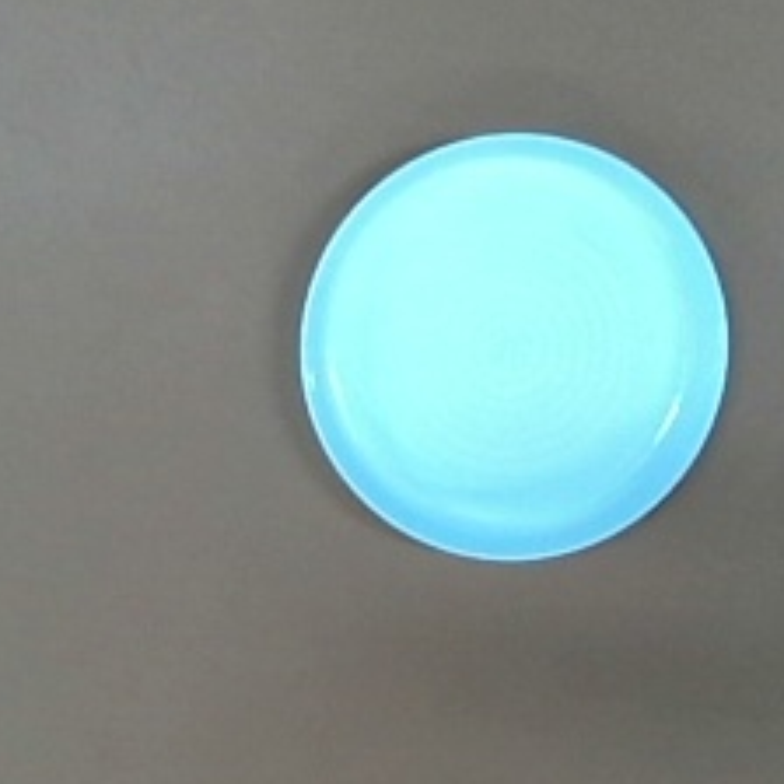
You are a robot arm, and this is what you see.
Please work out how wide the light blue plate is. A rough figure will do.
Close to 18 centimetres.

